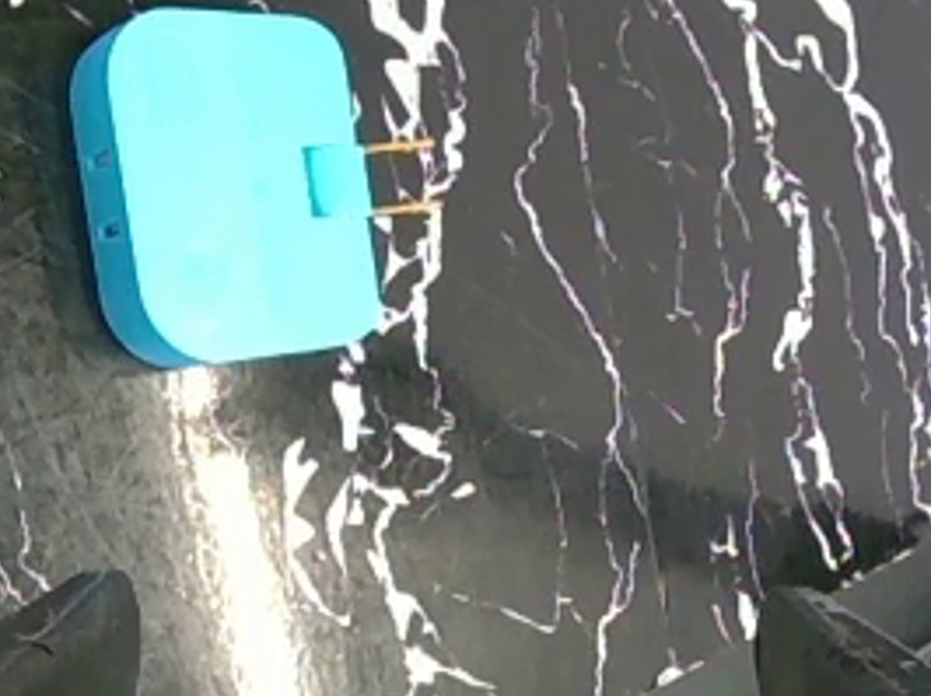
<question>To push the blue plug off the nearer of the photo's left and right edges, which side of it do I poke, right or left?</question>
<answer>right</answer>
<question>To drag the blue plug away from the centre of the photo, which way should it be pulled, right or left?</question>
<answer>left</answer>
